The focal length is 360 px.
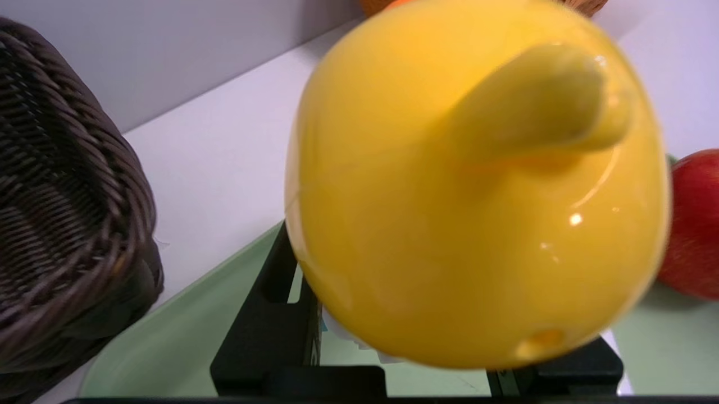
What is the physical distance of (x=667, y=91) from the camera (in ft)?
1.040

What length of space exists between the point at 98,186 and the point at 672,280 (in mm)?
283

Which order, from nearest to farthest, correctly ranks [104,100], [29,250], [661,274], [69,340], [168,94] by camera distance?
[69,340], [661,274], [29,250], [104,100], [168,94]

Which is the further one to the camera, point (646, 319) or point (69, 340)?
point (646, 319)

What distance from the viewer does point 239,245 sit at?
24.1cm

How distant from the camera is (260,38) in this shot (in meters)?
0.331

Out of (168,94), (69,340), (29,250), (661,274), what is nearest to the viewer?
(69,340)

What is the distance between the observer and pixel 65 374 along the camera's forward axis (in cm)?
19.1

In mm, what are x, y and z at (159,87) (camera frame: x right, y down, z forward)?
(-166, -97, 298)

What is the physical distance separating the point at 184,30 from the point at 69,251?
18.2 centimetres

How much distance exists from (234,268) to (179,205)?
0.247 ft

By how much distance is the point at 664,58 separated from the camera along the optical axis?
1.126 feet

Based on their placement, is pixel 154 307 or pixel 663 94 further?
pixel 663 94

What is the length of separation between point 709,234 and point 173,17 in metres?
0.358

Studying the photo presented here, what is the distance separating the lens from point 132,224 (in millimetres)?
134

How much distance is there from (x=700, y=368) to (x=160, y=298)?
307 mm

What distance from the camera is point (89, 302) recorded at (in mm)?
123

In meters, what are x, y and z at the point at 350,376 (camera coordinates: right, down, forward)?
(-0.002, 0.034, 0.071)

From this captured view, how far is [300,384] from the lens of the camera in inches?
2.75

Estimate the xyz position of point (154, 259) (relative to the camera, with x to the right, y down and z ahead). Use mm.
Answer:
(-118, 32, 209)

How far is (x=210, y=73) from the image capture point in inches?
12.62

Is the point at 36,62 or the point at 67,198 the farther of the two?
the point at 67,198

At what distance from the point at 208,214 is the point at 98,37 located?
14.3cm
